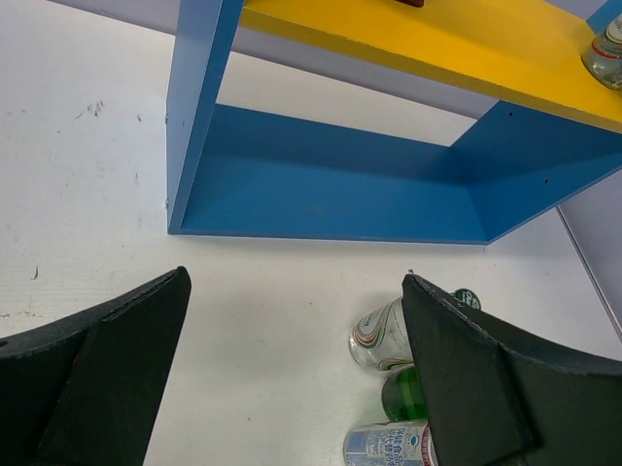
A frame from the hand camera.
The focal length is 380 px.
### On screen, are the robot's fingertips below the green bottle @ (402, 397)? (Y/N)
N.

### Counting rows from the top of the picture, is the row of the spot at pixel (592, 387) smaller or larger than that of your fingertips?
Larger.

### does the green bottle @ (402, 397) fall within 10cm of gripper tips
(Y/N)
N.

